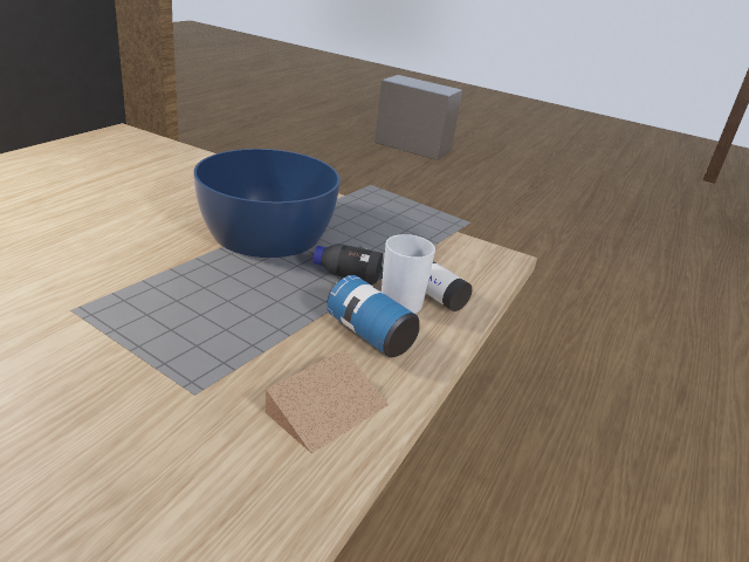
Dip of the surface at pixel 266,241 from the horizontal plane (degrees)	72
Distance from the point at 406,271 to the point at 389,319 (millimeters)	106
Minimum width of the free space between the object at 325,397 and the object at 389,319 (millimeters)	49
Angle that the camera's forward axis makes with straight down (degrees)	60
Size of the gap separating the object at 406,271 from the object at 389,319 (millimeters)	30
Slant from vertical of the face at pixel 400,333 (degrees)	1
